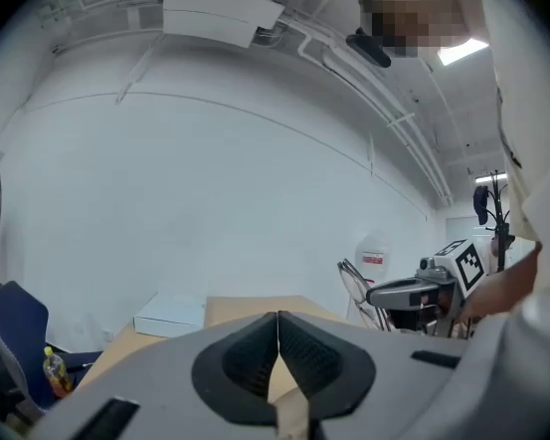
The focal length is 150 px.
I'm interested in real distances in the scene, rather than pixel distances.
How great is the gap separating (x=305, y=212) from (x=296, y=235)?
0.647 feet

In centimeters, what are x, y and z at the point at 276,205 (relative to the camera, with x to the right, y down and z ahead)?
(1.4, -10.3, 106.0)

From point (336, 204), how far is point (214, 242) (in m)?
1.062

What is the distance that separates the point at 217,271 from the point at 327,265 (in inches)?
34.36

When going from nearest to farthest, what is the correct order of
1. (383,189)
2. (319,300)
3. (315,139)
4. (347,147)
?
(319,300), (315,139), (347,147), (383,189)

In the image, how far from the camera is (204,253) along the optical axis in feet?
2.721

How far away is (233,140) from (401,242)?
2.474 m

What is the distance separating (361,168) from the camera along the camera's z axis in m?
1.554

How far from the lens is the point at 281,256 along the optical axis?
103.0cm

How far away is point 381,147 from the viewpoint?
1.872 meters

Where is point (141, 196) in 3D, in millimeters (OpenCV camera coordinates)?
(-786, -154, 715)

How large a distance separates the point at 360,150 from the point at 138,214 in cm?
217.7

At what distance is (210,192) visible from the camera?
2.910 ft

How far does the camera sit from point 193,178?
854mm

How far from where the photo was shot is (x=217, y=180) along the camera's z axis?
35.96 inches

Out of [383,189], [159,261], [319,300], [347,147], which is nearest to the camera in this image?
[159,261]

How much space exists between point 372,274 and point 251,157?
4.614 ft

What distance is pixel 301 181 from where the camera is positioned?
1.175 meters

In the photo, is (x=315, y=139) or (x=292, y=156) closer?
(x=292, y=156)

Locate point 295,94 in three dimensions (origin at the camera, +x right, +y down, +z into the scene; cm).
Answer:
(21.4, -129.6, 130.5)

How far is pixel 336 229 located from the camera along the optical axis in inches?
50.10

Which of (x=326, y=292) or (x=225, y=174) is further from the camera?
(x=326, y=292)
